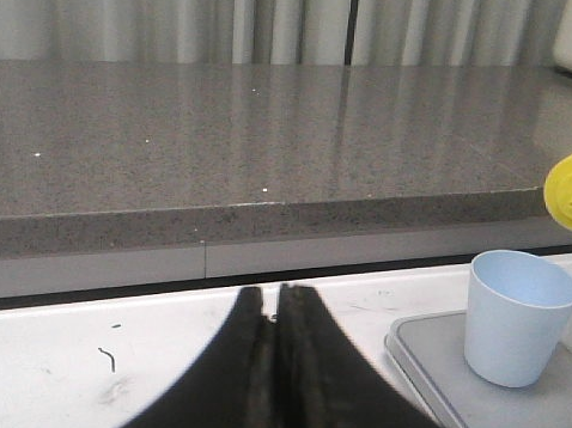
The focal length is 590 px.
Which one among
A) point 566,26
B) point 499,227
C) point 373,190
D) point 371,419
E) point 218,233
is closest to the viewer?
point 371,419

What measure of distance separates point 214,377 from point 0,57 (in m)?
1.135

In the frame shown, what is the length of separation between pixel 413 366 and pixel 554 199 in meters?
0.171

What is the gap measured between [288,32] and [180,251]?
2.339 ft

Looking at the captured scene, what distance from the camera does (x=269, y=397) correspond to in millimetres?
85

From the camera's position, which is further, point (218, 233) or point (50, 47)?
point (50, 47)

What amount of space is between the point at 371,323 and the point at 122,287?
0.818 feet

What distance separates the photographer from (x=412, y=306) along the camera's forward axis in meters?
0.606

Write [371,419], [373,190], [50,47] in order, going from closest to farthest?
[371,419] → [373,190] → [50,47]

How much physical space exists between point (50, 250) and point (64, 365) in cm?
11.0

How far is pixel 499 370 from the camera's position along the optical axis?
0.444 meters

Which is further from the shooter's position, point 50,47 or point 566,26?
point 566,26

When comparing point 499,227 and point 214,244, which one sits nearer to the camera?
point 214,244

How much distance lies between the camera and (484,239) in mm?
692

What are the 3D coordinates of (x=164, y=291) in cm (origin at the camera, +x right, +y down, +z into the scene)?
(-12.4, 7.8, 60.0)

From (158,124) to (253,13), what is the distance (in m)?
0.461

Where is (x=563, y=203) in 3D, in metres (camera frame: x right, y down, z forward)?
(0.212, -0.008, 0.454)

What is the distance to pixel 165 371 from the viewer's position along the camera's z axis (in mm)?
497

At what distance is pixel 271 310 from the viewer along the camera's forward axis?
22.72 inches

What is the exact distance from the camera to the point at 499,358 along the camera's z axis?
43.8 centimetres

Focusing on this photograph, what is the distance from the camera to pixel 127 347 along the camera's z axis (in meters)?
0.520

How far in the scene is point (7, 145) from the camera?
0.677 m

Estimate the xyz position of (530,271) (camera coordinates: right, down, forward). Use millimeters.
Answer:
(189, 45, 460)
